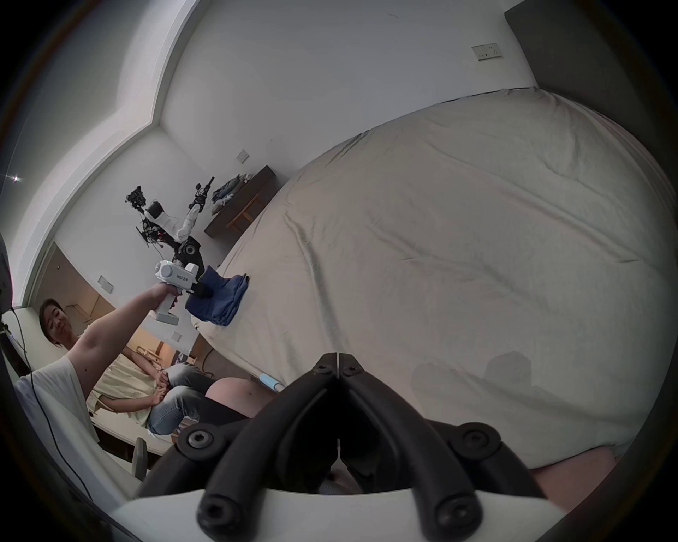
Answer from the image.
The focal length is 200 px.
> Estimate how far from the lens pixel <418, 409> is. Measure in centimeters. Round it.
16 cm, roughly.
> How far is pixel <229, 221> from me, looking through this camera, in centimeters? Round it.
The depth is 164 cm.
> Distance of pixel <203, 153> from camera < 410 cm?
Yes.
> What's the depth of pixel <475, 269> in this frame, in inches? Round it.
Pixel <475, 269> sits about 9 in away.
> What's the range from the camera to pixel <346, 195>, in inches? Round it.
Around 24 in.
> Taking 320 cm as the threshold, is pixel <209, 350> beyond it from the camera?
No.
